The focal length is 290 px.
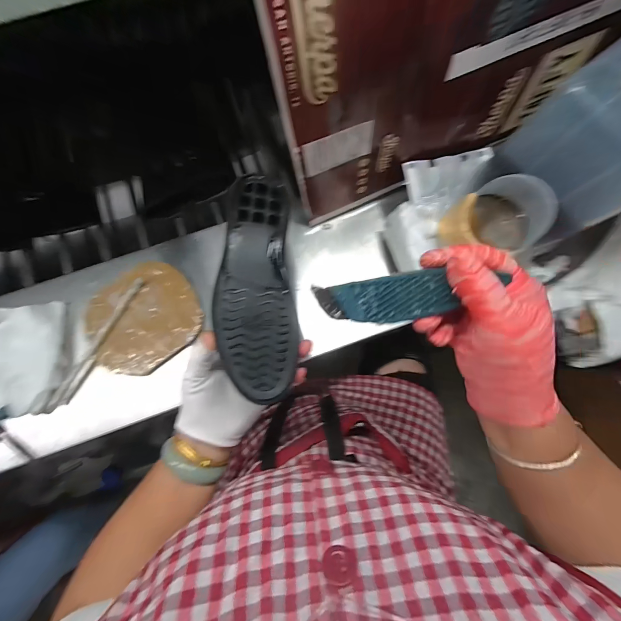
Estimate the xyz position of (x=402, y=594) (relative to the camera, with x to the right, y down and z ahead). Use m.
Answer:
(0.059, 0.183, 0.189)

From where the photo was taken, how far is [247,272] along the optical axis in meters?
0.29

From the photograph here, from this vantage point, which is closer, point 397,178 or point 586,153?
point 586,153

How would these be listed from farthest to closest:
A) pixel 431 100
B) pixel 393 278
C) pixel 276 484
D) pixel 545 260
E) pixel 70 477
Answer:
pixel 70 477 > pixel 545 260 > pixel 431 100 > pixel 276 484 > pixel 393 278

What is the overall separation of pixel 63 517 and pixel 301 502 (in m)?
0.77

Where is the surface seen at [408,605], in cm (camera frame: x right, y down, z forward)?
(6.2, 18.6, 18.4)

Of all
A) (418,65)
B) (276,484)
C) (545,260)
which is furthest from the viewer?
(545,260)

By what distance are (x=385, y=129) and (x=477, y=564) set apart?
404mm

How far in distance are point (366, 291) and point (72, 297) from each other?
0.43 meters

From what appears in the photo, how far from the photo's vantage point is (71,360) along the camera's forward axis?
1.341 ft

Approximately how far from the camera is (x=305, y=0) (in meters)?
0.21

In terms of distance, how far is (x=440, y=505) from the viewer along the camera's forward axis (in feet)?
0.78

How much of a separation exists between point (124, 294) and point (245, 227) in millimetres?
233

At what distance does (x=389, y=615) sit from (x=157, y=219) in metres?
0.55

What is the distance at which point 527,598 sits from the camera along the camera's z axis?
179 mm

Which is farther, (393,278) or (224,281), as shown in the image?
(224,281)

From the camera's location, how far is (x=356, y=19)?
23.2cm

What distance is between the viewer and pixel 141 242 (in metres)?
0.48

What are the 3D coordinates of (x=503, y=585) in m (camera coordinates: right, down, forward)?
(0.124, 0.178, 0.189)

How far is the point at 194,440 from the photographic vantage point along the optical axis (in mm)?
286

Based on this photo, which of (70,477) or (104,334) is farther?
(70,477)

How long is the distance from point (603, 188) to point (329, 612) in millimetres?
431

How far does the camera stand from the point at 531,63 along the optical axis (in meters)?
0.33
